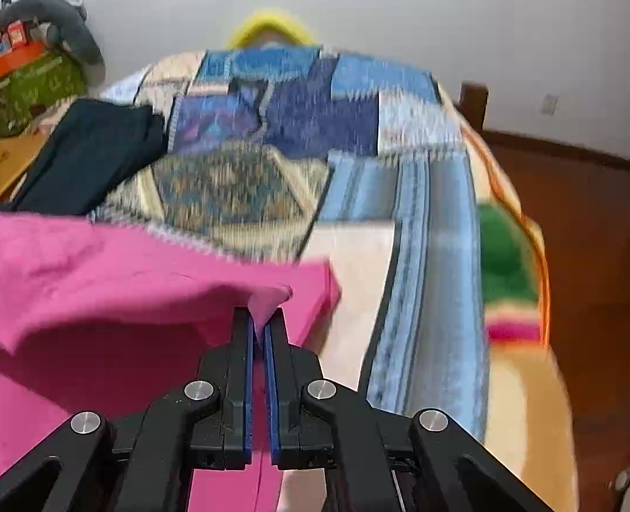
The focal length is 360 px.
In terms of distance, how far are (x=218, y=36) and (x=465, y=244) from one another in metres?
1.422

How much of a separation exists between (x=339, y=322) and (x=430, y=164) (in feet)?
0.803

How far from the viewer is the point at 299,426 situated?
72 millimetres

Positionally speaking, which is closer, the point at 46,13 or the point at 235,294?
the point at 235,294

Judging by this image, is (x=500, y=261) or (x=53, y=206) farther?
(x=53, y=206)

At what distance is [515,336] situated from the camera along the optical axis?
0.831ft

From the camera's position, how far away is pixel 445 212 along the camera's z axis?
361 millimetres

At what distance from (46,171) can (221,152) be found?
291mm

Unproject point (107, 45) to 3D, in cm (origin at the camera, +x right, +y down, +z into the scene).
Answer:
(-95.8, -101.6, 129.4)

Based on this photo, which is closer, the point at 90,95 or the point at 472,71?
the point at 472,71

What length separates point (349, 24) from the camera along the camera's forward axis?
1.202 metres

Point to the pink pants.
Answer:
(77, 278)

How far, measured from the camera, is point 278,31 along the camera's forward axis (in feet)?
4.048

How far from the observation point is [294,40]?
125.9cm

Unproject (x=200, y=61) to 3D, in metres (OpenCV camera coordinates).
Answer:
(-0.237, -0.425, 0.675)

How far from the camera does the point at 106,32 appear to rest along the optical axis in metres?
1.242

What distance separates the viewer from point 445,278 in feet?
1.001

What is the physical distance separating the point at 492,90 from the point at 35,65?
202.4 centimetres
